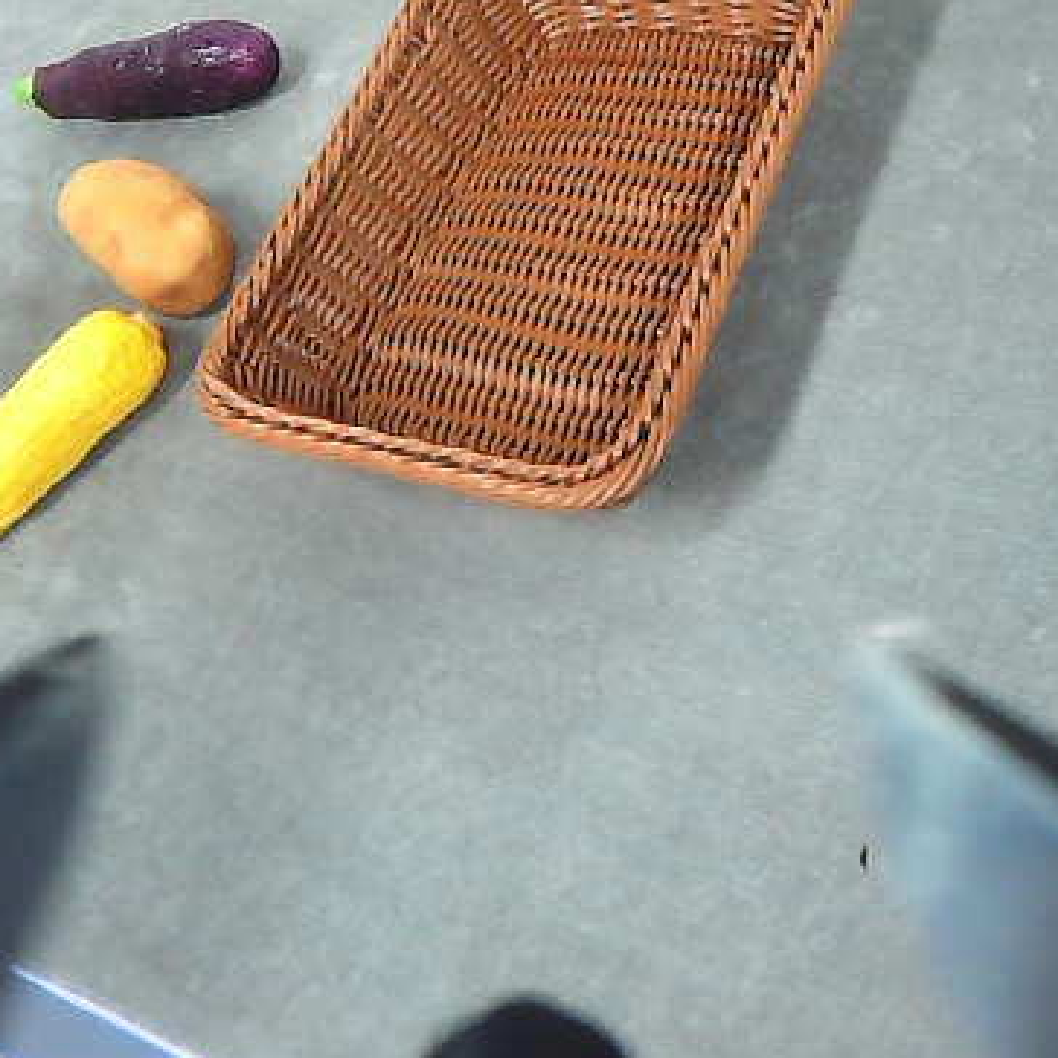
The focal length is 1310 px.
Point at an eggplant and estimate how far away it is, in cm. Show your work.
Pixel: (193, 68)
Opposite edges: (143, 38), (155, 118)
Span in the image = √((155 − 143)² + (118 − 38)²) = 81 px
Physical span ≈ 4.0 cm
Distance = focal length × physical span ÷ span in the image = 1310 × 4.0 ÷ 81 = 64.7 cm
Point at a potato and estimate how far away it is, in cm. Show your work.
Pixel: (143, 225)
Opposite edges: (108, 273), (192, 189)
Span in the image = √((192 − 108)² + (273 − 189)²) = 119 px
Physical span ≈ 5.5 cm
Distance = focal length × physical span ÷ span in the image = 1310 × 5.5 ÷ 119 = 60.5 cm
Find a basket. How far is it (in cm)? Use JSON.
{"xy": [478, 306], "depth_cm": 54.6}
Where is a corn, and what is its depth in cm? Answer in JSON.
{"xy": [91, 379], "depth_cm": 55.5}
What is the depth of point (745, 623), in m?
0.441
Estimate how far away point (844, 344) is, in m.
0.485
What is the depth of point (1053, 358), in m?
0.456
